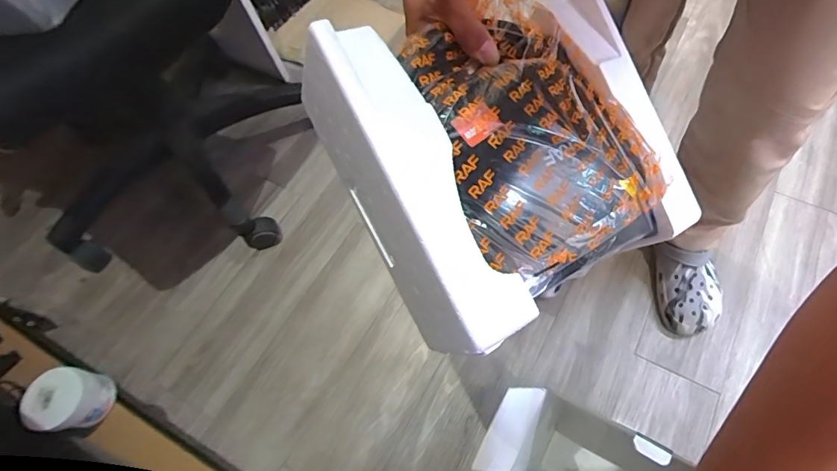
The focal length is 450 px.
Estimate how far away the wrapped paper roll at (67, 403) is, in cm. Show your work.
Opposite edges: (19, 399), (115, 399)
Actual size ≈ 12.6 cm
Apparent size = 115 - 19 = 96 px
Distance = focal length × actual size / apparent size = 450 × 12.6 / 96 = 59.1 cm
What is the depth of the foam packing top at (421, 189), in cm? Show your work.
Opposite edges: (315, 20), (491, 352)
Actual size ≈ 28.9 cm
Apparent size = √((491 - 315)² + (352 - 20)²) = 376 px
Distance = focal length × actual size / apparent size = 450 × 28.9 / 376 = 34.6 cm
